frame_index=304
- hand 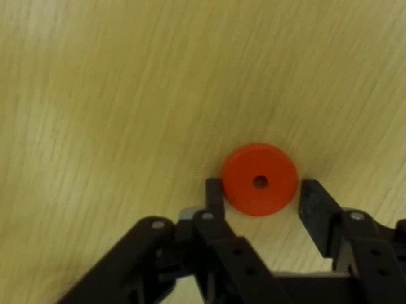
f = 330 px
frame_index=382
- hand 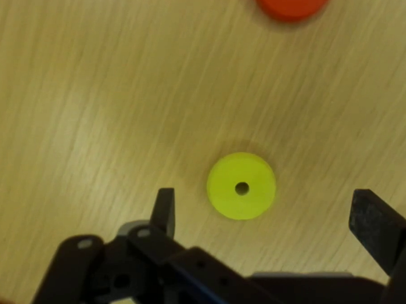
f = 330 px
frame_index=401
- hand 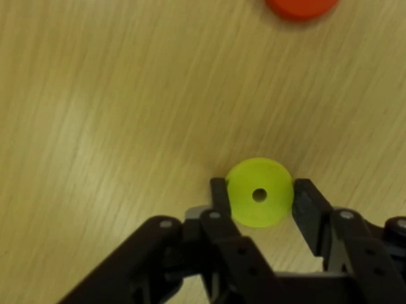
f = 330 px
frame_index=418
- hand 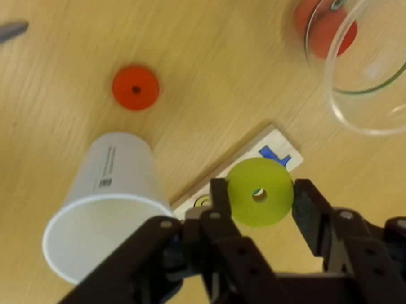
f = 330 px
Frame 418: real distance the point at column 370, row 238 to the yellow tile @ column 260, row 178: 7cm
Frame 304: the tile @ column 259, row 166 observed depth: 16cm
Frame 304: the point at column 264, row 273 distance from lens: 9cm
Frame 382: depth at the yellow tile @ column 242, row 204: 17cm
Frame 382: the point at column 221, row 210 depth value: 18cm
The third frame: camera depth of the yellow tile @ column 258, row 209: 17cm
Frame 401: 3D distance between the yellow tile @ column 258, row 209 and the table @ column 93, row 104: 10cm
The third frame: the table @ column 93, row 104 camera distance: 17cm
